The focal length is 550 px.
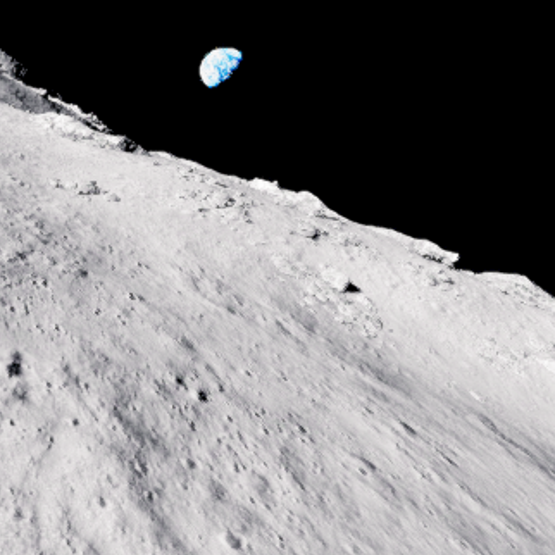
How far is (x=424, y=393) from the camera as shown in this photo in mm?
32318

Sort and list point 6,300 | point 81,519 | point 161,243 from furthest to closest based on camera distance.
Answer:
point 161,243
point 6,300
point 81,519

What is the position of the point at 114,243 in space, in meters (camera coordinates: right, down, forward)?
(-10.16, -2.20, 34.33)

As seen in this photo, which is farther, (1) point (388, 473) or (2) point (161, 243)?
(2) point (161, 243)

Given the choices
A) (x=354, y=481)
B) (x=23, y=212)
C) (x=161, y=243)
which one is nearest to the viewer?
(x=354, y=481)

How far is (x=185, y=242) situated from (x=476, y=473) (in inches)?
1013

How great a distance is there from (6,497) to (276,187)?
61.8 m

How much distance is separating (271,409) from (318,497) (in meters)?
4.63

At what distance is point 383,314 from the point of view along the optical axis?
43.4 m

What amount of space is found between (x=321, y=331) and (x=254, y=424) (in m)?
17.0

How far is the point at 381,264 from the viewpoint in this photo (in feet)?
172

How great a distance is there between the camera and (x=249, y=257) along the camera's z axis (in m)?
42.7

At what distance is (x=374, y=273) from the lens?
164 ft

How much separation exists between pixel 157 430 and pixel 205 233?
28759 millimetres

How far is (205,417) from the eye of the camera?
59.3 feet

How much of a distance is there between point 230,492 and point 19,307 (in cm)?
996

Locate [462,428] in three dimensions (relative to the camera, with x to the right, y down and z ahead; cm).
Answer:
(940, 752, 2899)

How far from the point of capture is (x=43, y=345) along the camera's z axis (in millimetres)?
17845

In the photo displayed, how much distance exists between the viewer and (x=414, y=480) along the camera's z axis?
19855 mm

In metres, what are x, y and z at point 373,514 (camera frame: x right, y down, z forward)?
(2.76, 6.75, 16.73)

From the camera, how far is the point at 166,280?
1226 inches

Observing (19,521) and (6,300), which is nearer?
(19,521)

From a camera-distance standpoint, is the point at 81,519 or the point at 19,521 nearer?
the point at 19,521
